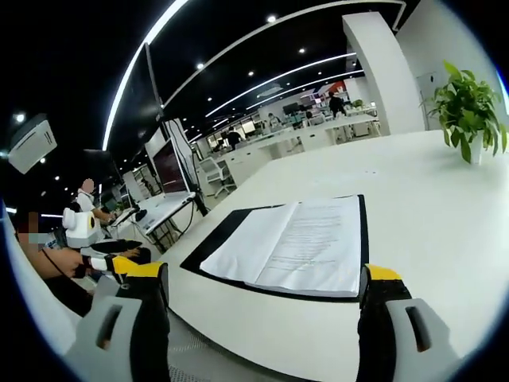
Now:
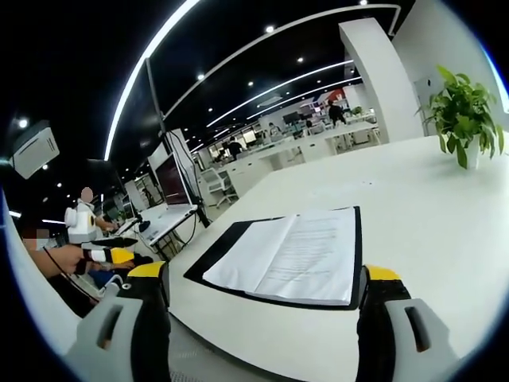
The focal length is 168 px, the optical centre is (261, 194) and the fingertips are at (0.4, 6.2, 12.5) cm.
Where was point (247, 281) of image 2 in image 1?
[247, 271]
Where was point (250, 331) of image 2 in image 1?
[250, 326]
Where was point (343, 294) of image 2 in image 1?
[352, 285]
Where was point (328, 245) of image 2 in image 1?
[333, 233]
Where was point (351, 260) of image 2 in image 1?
[358, 249]
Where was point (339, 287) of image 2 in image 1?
[347, 278]
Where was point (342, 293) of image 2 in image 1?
[350, 284]
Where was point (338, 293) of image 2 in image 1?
[346, 284]
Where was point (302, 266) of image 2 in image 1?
[306, 255]
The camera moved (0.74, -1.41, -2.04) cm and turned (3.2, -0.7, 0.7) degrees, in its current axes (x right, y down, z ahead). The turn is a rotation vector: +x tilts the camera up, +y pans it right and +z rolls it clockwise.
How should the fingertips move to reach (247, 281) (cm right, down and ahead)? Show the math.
Same point in image 1: (247, 271)
Lens distortion: small
With the camera's turn undone = (247, 271) rotated by (-3.2, 0.7, -0.7) degrees = (250, 283)
Parallax in x = 250 - 247 = 3 px, too small to triangulate
Depth by eye ≈ 33.9 cm
Right of the camera ≈ -3.1 cm
Down from the camera ≈ 19.3 cm
Offset = (right, down, depth) - fingertips = (-3.1, 19.3, 33.9) - (0.4, 6.2, 12.5) = (-3.5, 13.1, 21.4) cm
Between the fingers? no
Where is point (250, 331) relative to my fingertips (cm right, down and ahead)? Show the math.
Same point in image 1: (250, 326)
Lens distortion: too large to triangulate
Depth by eye ≈ 22.0 cm
Right of the camera ≈ -2.0 cm
Down from the camera ≈ 23.7 cm
Offset = (right, down, depth) - fingertips = (-2.0, 23.7, 22.0) - (0.4, 6.2, 12.5) = (-2.4, 17.5, 9.5) cm
Between the fingers? no
